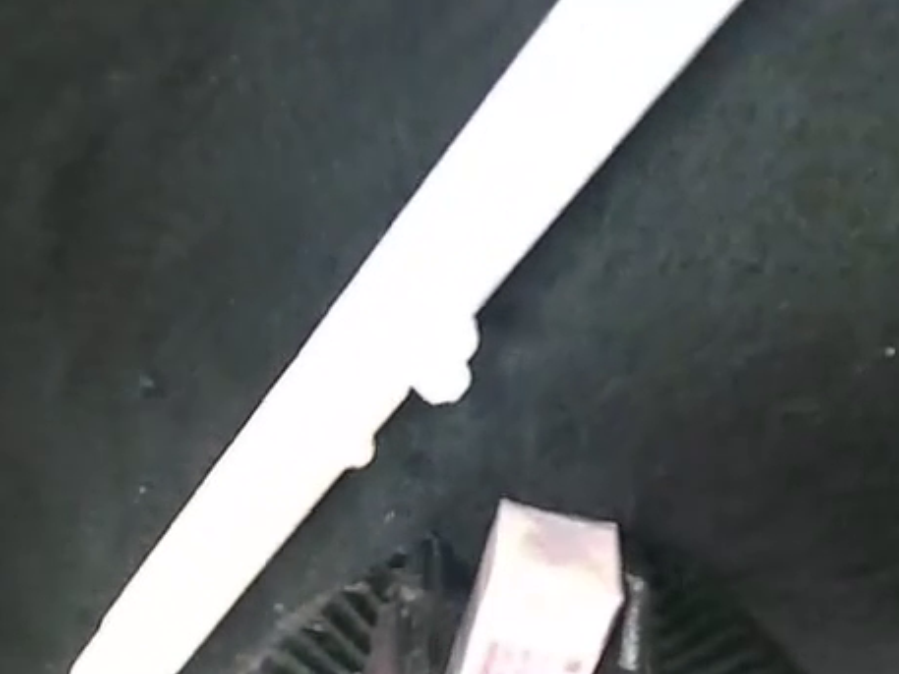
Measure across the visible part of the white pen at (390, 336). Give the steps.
Actual span ~ 1.8 cm
Edge pixels: (336, 297), (465, 391)
Span in the image = sqrt((465 - 336)**2 + (391 - 297)**2) = 160 px
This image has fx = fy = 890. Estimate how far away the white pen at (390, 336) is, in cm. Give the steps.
Distance from the camera = focal length * actual span / span in the image = 890 * 1.8 / 160 = 10.0 cm
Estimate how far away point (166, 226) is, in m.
0.102
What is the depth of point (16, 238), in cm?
10.4
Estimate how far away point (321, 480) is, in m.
0.110
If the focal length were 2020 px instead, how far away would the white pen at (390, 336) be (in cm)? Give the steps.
Distance from the camera = focal length * actual span / span in the image = 2020 * 1.8 / 160 = 22.7 cm
